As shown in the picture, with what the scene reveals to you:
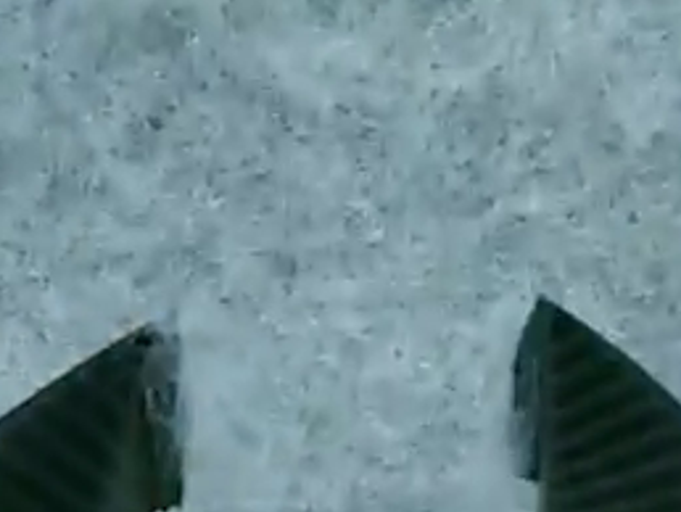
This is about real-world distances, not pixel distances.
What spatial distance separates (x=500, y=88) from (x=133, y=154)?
5.3cm

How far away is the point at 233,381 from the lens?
0.18m

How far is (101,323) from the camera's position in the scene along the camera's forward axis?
6.99 inches

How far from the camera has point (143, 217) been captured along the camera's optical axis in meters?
0.17

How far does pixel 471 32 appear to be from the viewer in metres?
0.16

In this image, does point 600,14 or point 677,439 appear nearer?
point 677,439

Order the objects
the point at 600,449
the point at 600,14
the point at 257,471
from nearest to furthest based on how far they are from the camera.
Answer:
the point at 600,449 < the point at 600,14 < the point at 257,471

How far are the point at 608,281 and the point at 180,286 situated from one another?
6.2 cm

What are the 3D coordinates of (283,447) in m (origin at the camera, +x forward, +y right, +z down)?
(0.183, -0.009, 0.029)

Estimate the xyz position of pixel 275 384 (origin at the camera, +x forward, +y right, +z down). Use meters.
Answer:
(0.180, -0.010, 0.019)

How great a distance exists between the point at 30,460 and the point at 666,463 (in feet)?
0.19

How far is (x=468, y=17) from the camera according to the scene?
0.16 metres

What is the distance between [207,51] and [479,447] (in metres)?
0.07

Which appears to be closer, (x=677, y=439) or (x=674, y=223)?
(x=677, y=439)

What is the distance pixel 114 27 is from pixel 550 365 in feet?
0.26

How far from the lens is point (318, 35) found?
164 millimetres

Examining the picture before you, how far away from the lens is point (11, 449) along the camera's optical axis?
0.11m

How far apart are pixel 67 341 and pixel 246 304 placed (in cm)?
2.8

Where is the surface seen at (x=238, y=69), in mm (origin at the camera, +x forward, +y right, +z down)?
(166, -14, -26)

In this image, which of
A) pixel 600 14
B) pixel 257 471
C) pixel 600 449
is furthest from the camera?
pixel 257 471

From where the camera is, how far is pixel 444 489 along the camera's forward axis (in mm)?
185

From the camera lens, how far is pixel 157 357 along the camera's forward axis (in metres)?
0.13

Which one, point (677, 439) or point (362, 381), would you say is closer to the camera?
point (677, 439)
